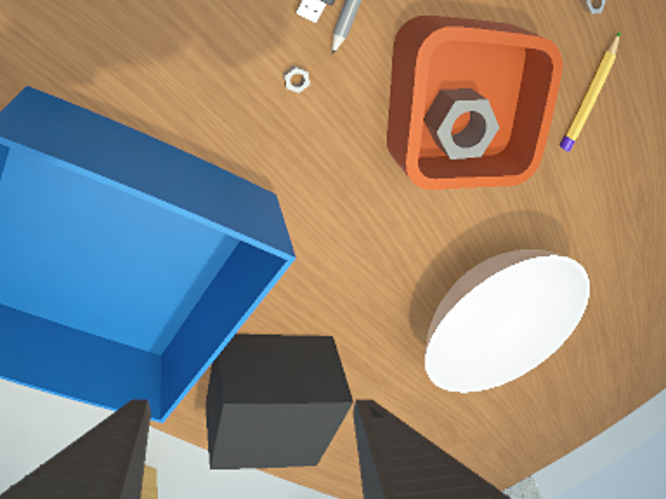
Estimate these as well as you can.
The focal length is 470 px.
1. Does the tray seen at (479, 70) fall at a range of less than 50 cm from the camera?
Yep
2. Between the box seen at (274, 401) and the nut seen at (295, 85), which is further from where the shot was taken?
The box
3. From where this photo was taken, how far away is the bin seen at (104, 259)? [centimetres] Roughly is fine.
28 cm
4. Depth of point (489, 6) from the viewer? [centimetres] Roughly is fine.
25 cm
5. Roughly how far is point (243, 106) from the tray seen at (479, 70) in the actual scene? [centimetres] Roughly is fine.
15 cm
